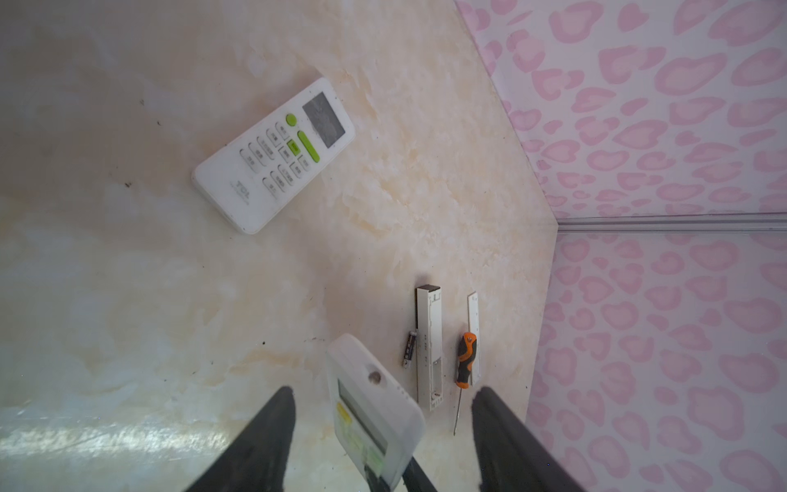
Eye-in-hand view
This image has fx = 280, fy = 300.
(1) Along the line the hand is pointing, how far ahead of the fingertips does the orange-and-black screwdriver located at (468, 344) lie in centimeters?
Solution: Approx. 25.6 centimeters.
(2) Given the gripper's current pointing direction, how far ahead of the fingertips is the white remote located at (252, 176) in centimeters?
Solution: 14.0 centimeters in the pointing direction.
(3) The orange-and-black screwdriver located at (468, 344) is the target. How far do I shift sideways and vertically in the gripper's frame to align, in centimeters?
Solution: It's 13.7 centimeters right and 23.2 centimeters down.
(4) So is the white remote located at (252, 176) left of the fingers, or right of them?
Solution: left
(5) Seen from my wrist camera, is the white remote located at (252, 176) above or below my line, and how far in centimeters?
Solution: Just 4.0 centimeters up.
